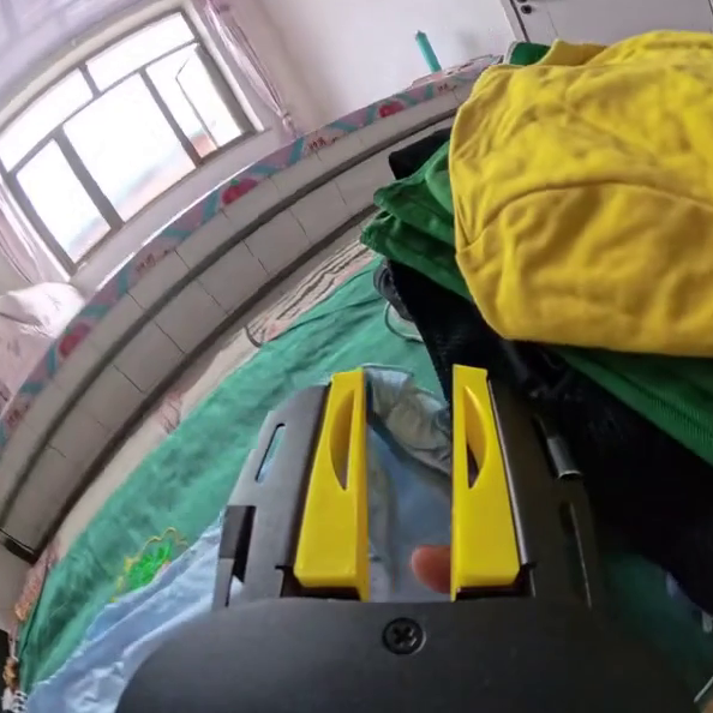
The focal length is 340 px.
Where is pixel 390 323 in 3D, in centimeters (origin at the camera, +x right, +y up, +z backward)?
(8.0, 7.9, -80.3)

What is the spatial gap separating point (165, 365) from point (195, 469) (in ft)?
4.38

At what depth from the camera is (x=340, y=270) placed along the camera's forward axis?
126.7 cm

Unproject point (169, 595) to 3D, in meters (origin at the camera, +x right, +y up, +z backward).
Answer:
(-0.406, -0.468, -0.536)

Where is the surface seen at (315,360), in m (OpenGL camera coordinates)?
(-0.106, -0.010, -0.861)

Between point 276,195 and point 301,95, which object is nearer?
point 276,195

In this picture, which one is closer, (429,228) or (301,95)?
(429,228)

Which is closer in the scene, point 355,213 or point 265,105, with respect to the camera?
point 355,213

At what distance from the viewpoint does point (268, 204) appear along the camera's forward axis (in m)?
1.94

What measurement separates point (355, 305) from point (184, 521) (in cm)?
71.2

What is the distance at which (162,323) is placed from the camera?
182.1 cm

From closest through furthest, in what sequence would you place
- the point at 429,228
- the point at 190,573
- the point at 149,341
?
1. the point at 429,228
2. the point at 190,573
3. the point at 149,341

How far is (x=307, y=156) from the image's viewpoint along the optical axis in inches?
76.44

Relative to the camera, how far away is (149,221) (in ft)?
12.49

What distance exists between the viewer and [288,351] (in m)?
0.95

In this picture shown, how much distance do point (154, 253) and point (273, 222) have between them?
719 mm

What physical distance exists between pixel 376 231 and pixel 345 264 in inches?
37.84

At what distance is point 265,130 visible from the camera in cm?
411.2

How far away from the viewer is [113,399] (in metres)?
1.75

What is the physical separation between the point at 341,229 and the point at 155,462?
1.83 metres

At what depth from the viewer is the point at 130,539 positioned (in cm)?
75.0

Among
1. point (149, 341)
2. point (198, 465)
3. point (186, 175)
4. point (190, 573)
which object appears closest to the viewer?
point (190, 573)

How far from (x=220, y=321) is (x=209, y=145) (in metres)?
3.59
